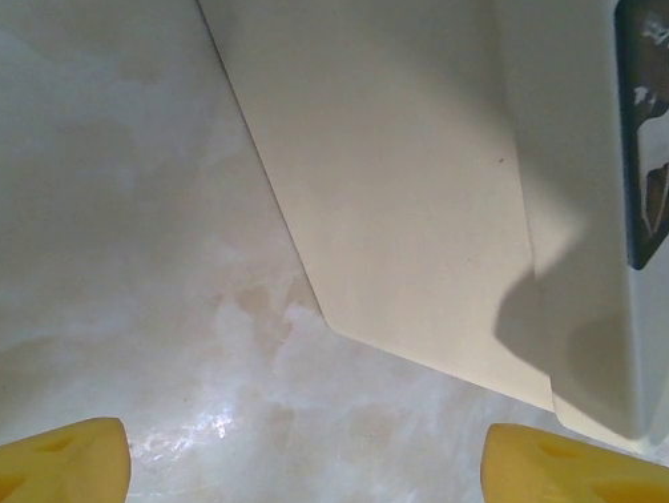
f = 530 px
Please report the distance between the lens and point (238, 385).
about 5.3 in
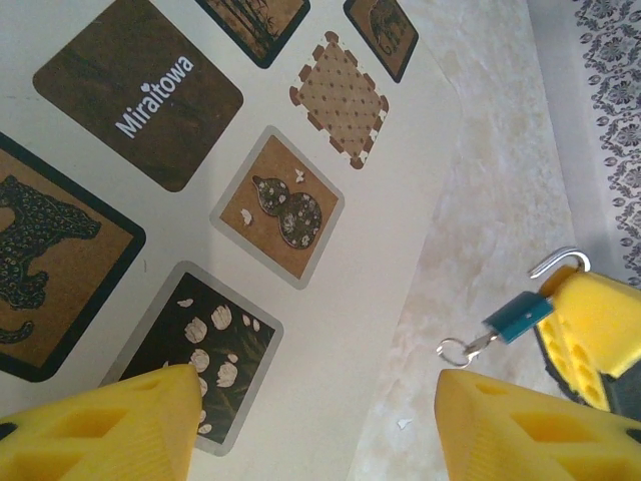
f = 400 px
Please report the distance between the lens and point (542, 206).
about 19.3 in
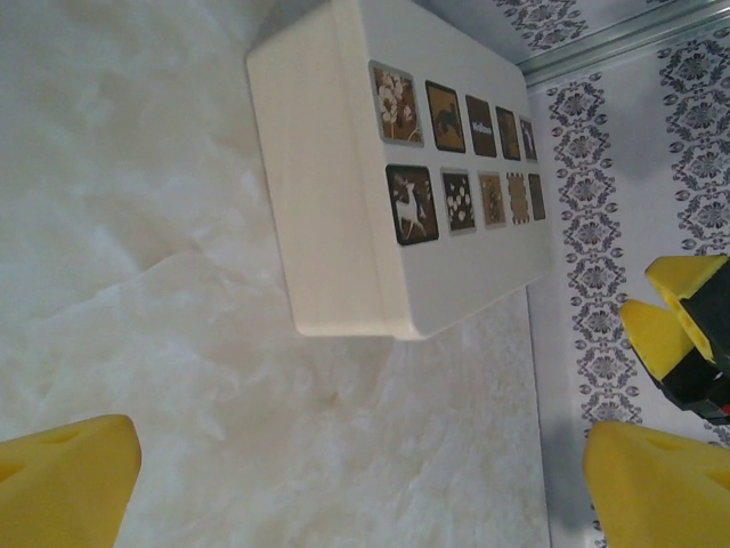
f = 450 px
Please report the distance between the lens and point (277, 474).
about 9.7 in
